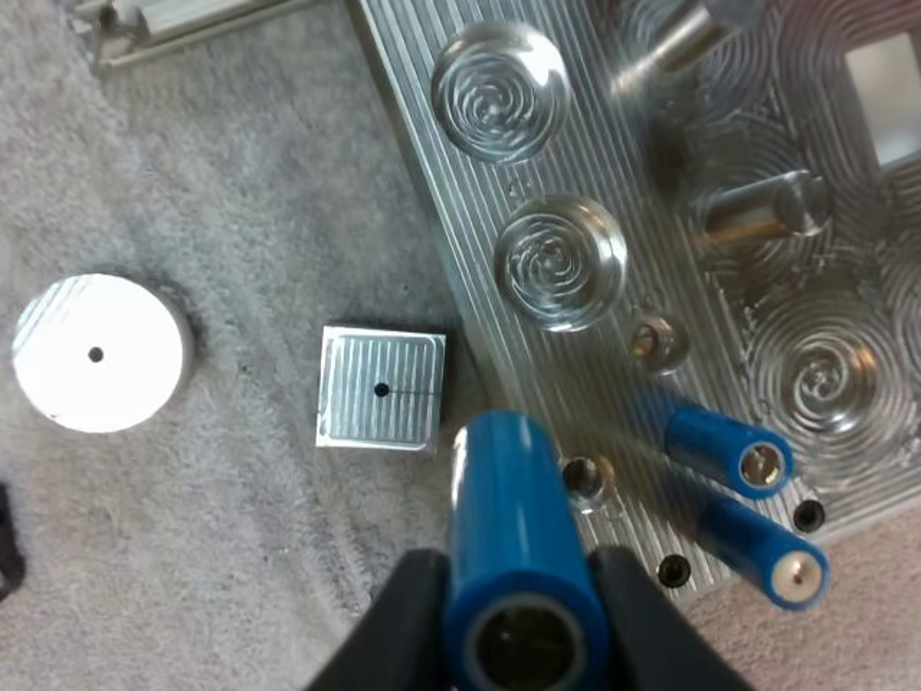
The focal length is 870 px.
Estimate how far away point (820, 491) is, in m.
0.275
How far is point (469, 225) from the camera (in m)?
0.257
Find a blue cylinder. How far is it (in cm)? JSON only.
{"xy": [525, 625], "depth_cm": 8.7}
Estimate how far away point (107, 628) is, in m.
0.307
